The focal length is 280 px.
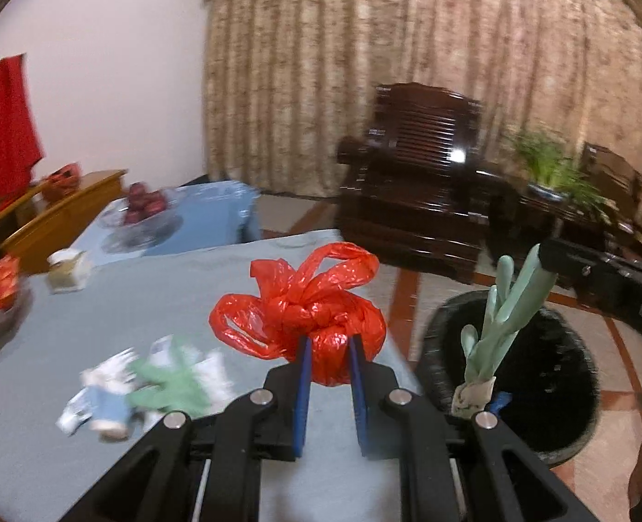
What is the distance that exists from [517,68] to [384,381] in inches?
90.13

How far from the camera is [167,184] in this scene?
2111 mm

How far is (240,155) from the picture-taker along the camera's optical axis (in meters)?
2.382

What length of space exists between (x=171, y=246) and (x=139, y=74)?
184.0 centimetres

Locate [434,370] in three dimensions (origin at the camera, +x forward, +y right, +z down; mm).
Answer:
(323, 145, 139)

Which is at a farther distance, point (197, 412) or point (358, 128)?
point (358, 128)

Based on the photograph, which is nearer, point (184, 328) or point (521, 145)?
point (184, 328)

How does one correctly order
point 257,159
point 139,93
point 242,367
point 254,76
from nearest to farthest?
point 242,367
point 139,93
point 254,76
point 257,159

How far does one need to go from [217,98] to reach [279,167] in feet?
3.024

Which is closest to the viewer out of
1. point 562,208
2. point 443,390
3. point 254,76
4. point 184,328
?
point 443,390

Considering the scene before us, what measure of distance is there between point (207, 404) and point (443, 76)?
2184 millimetres

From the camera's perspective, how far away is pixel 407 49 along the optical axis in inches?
60.06

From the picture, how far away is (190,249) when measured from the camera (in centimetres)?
64.7

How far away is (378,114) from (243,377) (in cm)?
184.3

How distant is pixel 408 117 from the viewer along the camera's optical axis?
65.55 inches

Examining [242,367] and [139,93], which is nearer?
[242,367]

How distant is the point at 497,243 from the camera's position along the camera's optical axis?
1.555 m

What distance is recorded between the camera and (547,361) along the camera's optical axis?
1.276 feet

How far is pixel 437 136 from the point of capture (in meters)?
1.642

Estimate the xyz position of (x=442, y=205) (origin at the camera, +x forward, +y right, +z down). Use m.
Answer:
(1.357, 0.625, -0.294)

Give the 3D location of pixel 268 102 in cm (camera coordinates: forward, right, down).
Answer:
(208.3, -44.9, -133.0)

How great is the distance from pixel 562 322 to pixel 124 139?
242.0 cm

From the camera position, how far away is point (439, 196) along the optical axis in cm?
148.5
